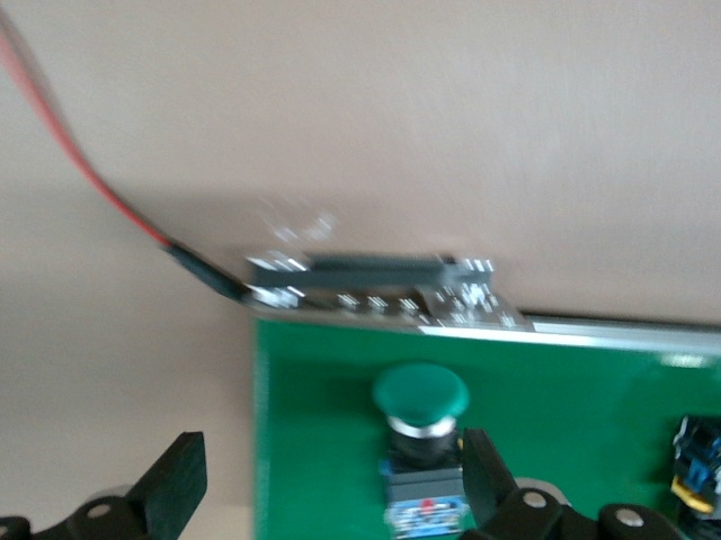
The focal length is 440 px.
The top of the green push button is 77 millimeters above the work surface.
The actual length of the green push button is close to 46 millimeters.
